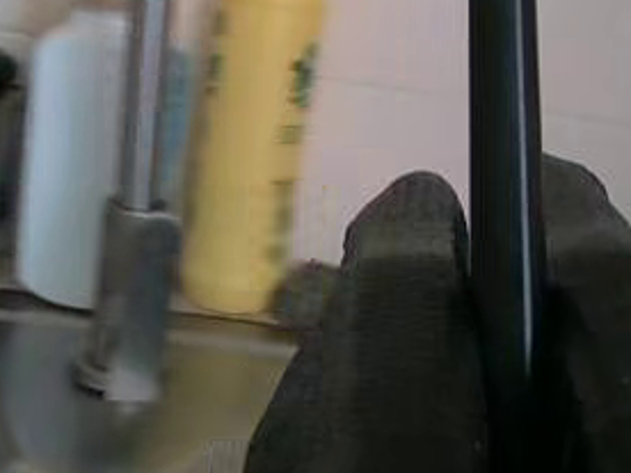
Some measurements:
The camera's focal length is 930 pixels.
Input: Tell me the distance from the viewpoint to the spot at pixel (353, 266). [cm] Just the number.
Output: 7
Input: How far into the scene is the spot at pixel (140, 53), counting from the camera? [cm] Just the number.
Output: 35
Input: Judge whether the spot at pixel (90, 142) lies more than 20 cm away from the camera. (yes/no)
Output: yes
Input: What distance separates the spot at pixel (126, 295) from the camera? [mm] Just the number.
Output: 363
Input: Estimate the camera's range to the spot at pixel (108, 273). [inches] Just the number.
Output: 15
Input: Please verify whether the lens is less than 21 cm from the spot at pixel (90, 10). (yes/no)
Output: no
